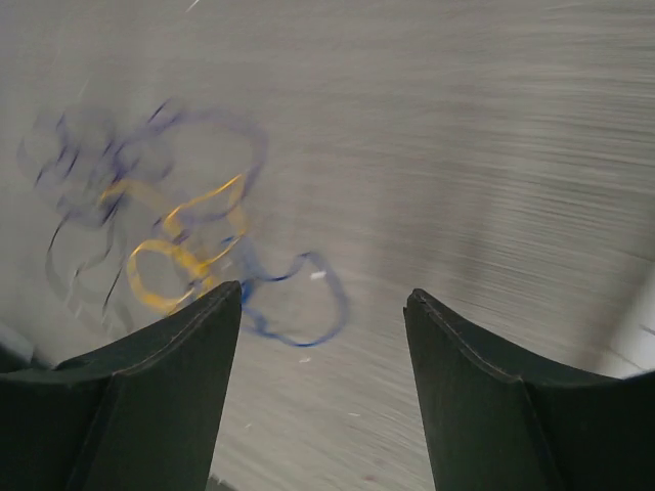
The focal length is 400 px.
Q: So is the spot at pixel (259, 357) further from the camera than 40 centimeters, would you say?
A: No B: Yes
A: A
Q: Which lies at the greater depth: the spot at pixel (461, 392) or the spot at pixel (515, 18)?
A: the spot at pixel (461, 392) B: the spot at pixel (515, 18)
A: B
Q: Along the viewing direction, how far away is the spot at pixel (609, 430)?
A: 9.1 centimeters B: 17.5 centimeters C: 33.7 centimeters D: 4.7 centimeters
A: D
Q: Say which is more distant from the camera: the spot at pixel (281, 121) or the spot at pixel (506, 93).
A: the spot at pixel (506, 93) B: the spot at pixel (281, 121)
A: B
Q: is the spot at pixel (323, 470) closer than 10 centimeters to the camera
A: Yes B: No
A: B
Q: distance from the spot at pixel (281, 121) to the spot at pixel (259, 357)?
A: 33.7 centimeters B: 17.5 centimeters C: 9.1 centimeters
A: B
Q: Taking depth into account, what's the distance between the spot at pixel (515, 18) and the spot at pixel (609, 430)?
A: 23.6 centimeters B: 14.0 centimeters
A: A
